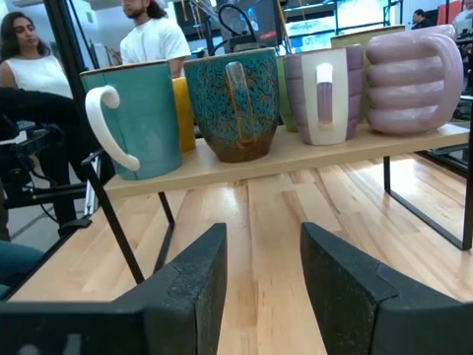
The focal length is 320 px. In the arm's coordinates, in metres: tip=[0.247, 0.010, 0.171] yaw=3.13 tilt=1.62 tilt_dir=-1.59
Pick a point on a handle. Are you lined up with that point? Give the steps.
Handle: at (236, 78)
Spot straight below the gripper: below the image
Error right in the image ≈ -0.008 m
Error up in the image ≈ 0.218 m
Image right, in the arm's axes = (cos(yaw), sin(yaw)) = (cos(3.13), sin(3.13)) = (-1.000, 0.012)
Image up, in the arm's axes = (-sin(yaw), cos(yaw)) = (-0.012, -1.000)
Move = error right × image right + error up × image up = -0.008 × (-1.000, 0.012) + 0.218 × (-0.012, -1.000) = (0.005, -0.218) m
Target = tip + move = (0.247, 0.010) + (0.005, -0.218) = (0.252, -0.208) m
Length of the move = √(0.005² + (-0.218)²) = 0.218 m
Lined up (within 0.02 m)? 0.218 ≥ 0.02, so no
